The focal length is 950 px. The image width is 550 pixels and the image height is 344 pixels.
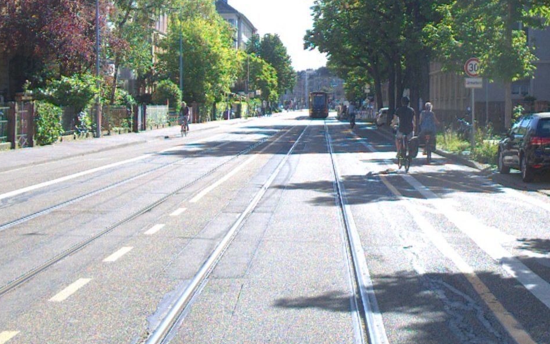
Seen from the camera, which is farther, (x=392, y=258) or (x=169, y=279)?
(x=392, y=258)

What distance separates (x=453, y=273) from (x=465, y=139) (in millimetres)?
25203

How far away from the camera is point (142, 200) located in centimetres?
1506

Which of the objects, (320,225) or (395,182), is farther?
(395,182)

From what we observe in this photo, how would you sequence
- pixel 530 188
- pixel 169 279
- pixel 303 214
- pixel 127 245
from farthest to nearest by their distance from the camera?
pixel 530 188 → pixel 303 214 → pixel 127 245 → pixel 169 279

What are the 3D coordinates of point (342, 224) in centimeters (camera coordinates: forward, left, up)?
(1215, -87, -64)

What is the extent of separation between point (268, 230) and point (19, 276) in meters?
3.68

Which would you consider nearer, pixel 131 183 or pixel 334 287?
pixel 334 287

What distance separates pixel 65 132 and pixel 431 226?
3025 cm

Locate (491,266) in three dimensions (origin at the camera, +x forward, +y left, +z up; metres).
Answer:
(8.77, -2.01, -0.85)

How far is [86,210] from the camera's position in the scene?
45.0ft

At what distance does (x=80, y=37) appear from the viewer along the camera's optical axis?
41.9 metres

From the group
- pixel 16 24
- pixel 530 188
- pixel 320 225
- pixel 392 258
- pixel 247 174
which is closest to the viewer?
pixel 392 258

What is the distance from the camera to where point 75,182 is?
18.7m

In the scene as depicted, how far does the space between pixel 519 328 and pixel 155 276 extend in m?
3.32

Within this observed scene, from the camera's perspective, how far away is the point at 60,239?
35.3ft

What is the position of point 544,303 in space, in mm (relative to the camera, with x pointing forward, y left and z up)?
(7172, -2057, -957)

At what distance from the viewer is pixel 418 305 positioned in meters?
7.22

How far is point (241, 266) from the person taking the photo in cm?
906

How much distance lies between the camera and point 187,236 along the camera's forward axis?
1085cm

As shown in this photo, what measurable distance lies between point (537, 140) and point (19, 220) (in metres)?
11.6

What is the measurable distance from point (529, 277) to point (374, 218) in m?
4.43

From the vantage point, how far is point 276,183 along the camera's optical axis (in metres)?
18.4
